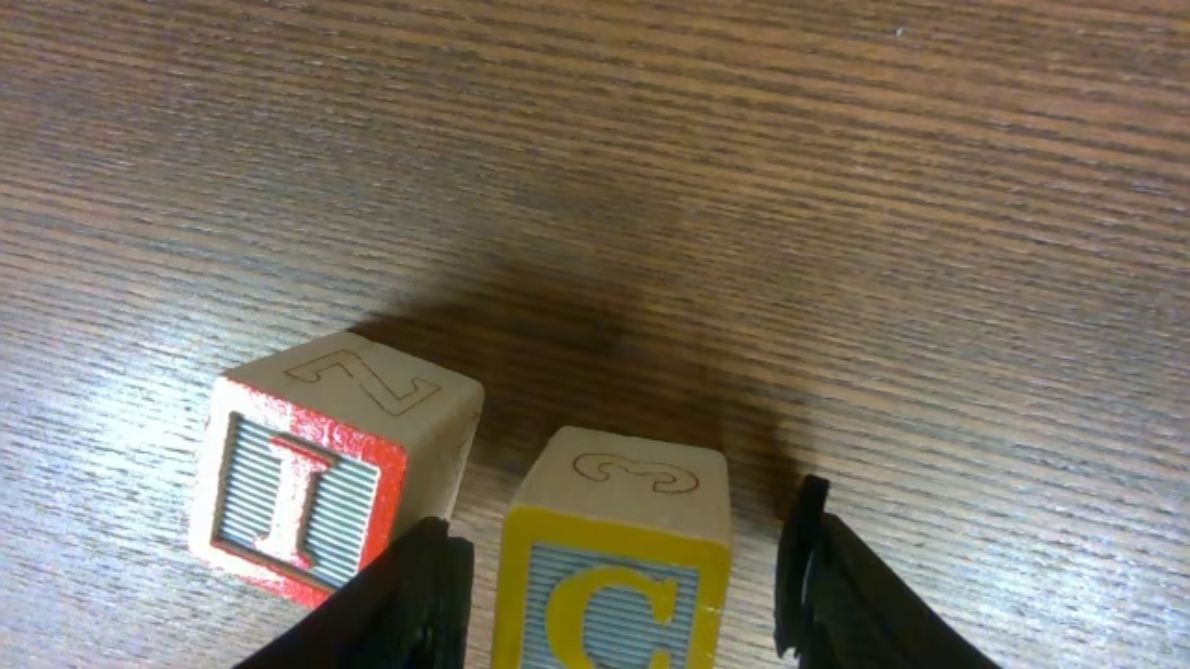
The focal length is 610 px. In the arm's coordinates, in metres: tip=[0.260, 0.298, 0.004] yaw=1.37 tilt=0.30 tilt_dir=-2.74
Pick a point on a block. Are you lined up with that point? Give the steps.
Block: at (618, 523)
Where the gripper would land: (588, 554)
Offset right in the image ≈ 0.006 m
Offset up in the image ≈ 0.015 m
Image right, in the arm's axes = (cos(yaw), sin(yaw)) = (cos(1.37), sin(1.37)) = (0.199, 0.980)
Image up, in the arm's axes = (-sin(yaw), cos(yaw)) = (-0.980, 0.199)
Move = offset right * image right + offset up * image up = 0.006 * (0.199, 0.980) + 0.015 * (-0.980, 0.199) = (-0.014, 0.009) m
Target = tip + move = (0.260, 0.298) + (-0.014, 0.009) = (0.246, 0.307) m
Length of the move = sqrt((-0.014)^2 + 0.009^2) = 0.017 m
Lined up (within 0.02 m)? 0.017 < 0.02, so yes
